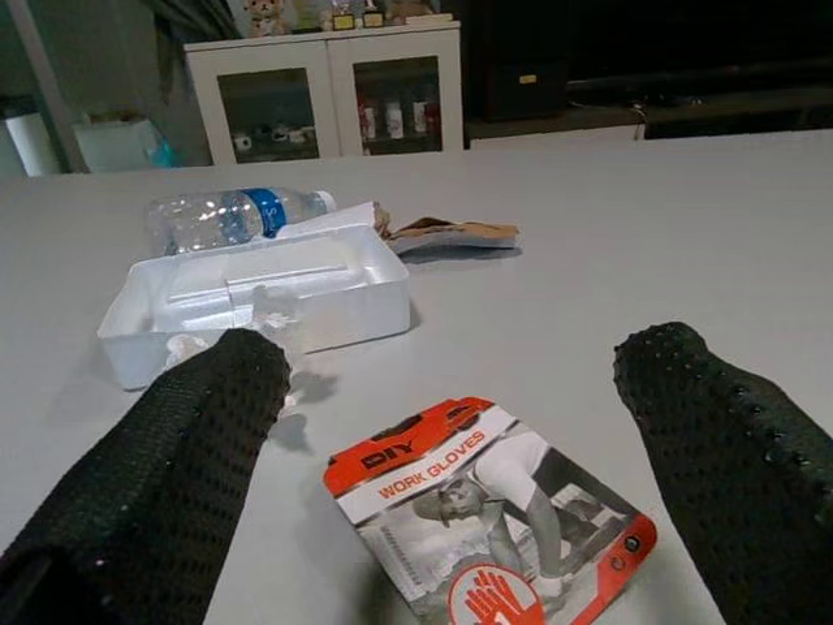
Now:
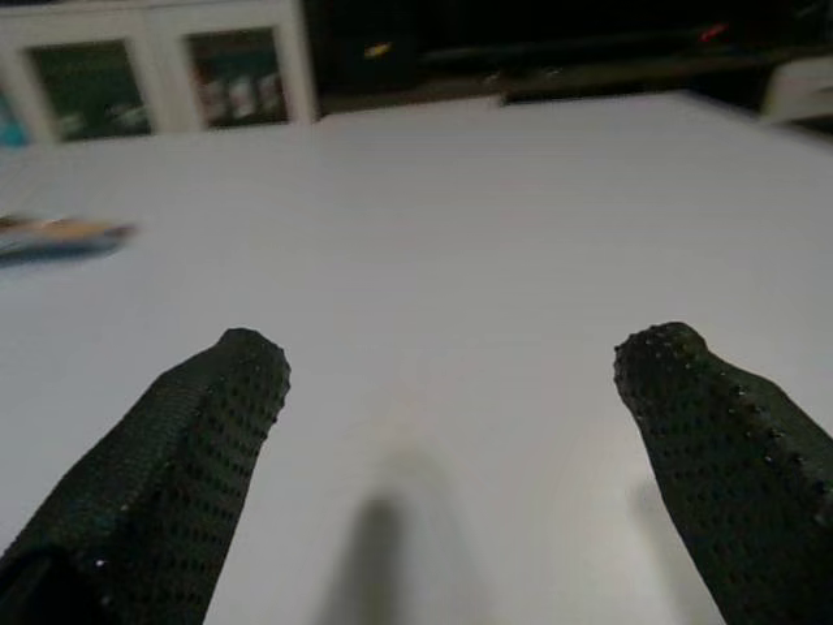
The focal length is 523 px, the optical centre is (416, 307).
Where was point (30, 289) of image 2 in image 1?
[486, 280]
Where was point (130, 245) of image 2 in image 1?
[532, 247]
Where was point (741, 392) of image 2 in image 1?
on the gripper
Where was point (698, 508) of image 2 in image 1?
on the gripper
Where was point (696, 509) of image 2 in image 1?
on the gripper
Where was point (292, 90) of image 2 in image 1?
[445, 115]
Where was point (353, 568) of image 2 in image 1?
out of view
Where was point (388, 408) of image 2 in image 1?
out of view
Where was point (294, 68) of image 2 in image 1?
[451, 95]
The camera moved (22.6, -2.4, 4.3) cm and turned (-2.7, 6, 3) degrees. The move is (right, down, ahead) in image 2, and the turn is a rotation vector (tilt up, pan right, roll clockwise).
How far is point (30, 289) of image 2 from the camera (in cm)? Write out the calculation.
In image 1: (486, 280)
Lens distortion: small
With the camera's turn undone = (486, 280) rotated by (2.7, -6, -3) degrees = (429, 253)
Disparity in x = 429 - 30 = 399 px
Pixels from centre = 429 - 416 = 13 px
Depth = (focal length × move right - pixels from centre × move ahead) / disparity = (523 × 22.6 - 13 × 4.3) / 399 = (11819.8 - 55.9) / 399 = 11763.9 / 399 = 29.5 cm
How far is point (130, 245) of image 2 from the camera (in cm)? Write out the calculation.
In image 1: (532, 247)
Lens distortion: small
With the camera's turn undone = (532, 247) rotated by (2.7, -6, -3) degrees = (472, 219)
Disparity in x = 472 - 130 = 342 px
Pixels from centre = 472 - 416 = 56 px
Depth = (focal length × move right - pixels from centre × move ahead) / disparity = (523 × 22.6 - 56 × 4.3) / 342 = (11819.8 - 240.8) / 342 = 11579 / 342 = 33.9 cm
